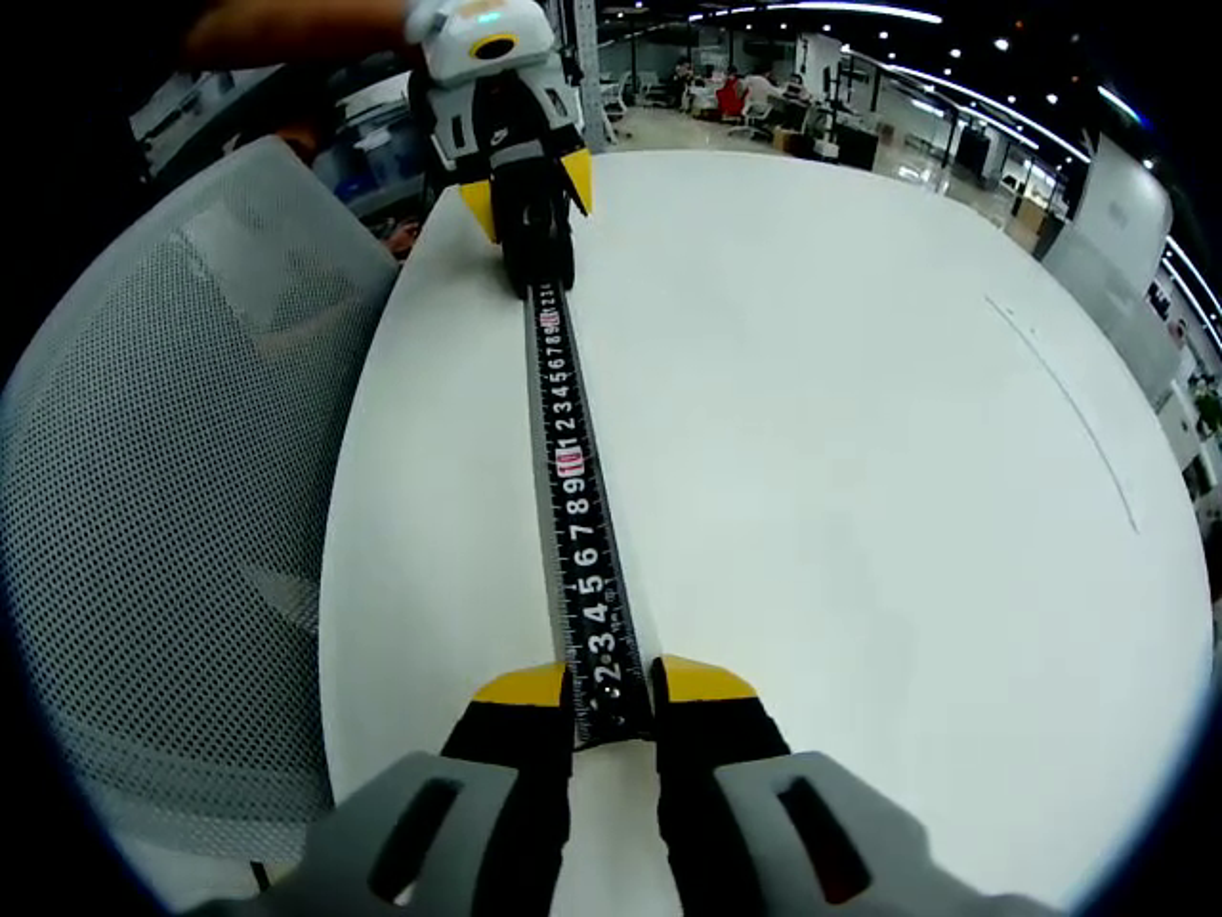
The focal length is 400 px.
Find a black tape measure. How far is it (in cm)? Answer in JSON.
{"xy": [587, 591], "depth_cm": 12.7}
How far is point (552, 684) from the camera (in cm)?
8.9
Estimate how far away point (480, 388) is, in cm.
20.0
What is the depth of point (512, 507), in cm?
16.1
